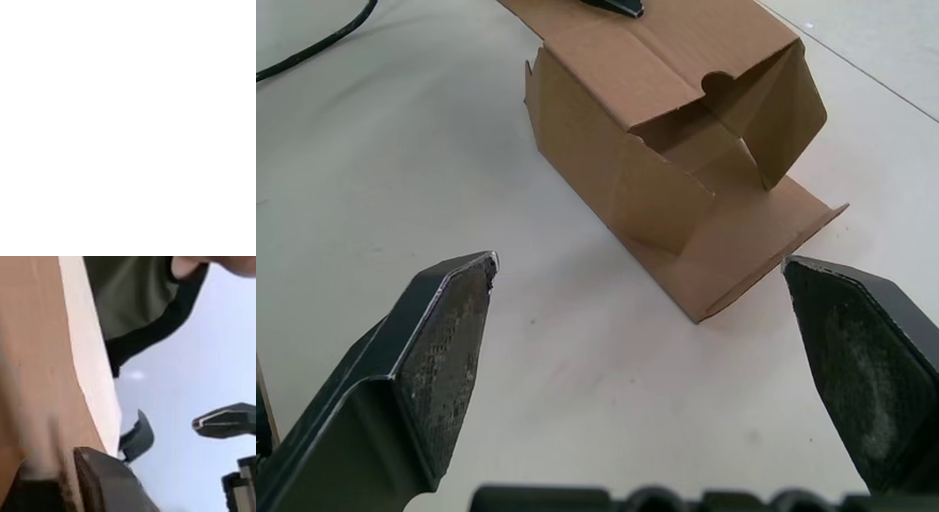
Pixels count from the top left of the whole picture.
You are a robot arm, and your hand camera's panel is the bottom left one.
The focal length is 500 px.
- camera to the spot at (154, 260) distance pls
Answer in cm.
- Approx. 97.0 cm.
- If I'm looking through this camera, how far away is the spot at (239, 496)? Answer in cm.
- Approx. 30.7 cm.
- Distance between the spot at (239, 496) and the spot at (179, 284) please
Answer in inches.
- Approx. 28.8 in.
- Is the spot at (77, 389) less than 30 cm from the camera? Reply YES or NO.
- YES.
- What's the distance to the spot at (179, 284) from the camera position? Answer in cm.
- Approx. 99.3 cm.
